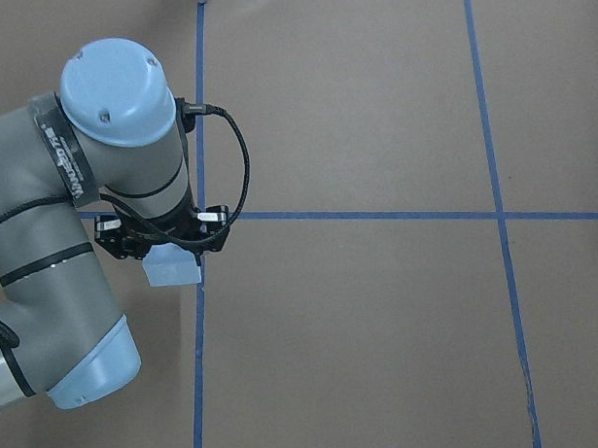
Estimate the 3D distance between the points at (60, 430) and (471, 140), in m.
0.668
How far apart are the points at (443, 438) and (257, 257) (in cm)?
31.7
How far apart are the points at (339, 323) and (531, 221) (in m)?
0.298
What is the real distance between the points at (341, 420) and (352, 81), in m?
0.491
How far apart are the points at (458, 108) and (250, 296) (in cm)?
42.0
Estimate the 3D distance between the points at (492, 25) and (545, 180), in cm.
26.7
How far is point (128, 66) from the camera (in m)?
0.473
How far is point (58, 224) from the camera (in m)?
0.494
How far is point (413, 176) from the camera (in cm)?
92.7
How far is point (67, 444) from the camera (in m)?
0.791
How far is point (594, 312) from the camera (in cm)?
85.7
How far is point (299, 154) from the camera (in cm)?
93.7
